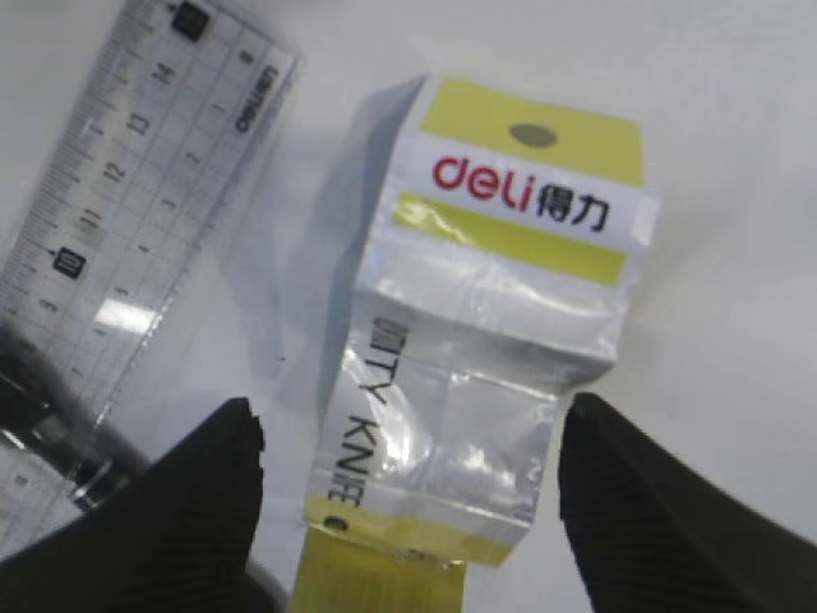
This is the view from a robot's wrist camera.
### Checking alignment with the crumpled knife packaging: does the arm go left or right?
Right

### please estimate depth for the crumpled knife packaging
92 mm

